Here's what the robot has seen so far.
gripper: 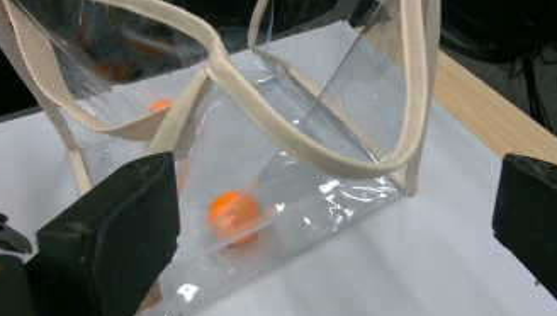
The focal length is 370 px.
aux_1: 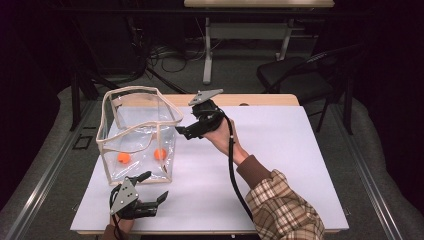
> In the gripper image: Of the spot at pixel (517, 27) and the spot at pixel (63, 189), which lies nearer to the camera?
spot at pixel (63, 189)
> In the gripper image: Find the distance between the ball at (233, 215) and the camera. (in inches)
11.2
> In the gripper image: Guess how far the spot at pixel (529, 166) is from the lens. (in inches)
3.2
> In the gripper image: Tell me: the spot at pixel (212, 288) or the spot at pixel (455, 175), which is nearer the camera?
spot at pixel (212, 288)
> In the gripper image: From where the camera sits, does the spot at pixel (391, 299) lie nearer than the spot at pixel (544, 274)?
no
